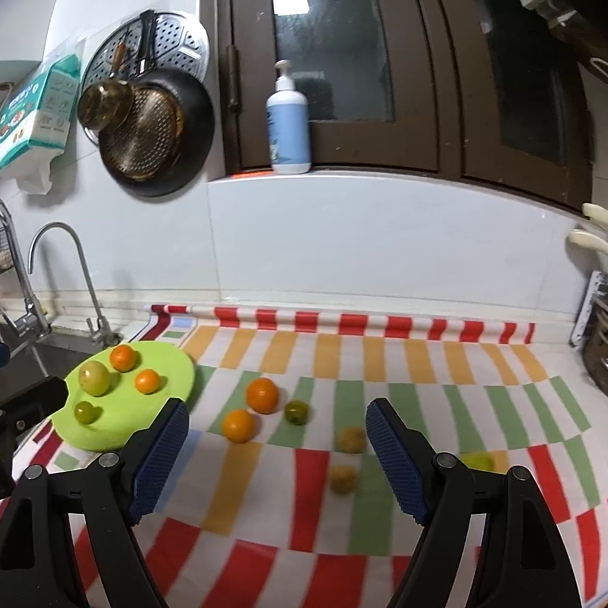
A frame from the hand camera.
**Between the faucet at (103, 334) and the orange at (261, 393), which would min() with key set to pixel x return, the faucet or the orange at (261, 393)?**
the faucet

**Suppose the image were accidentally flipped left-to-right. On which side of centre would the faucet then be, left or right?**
right

